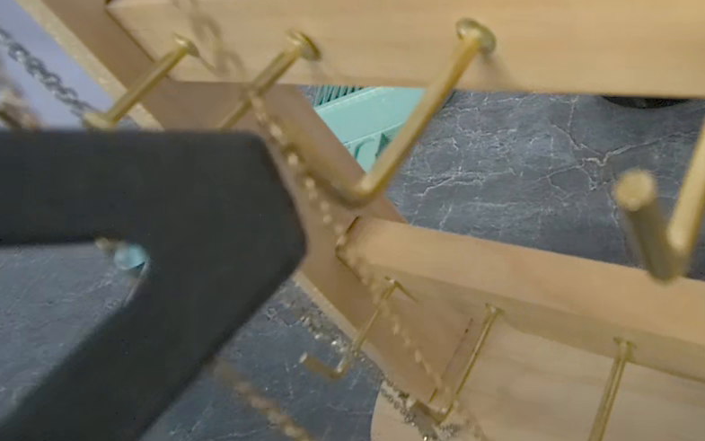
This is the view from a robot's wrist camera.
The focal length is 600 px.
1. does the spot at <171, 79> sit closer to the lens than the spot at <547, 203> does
yes
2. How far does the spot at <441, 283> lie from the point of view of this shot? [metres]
~0.170 meters
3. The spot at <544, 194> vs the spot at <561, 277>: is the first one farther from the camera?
yes
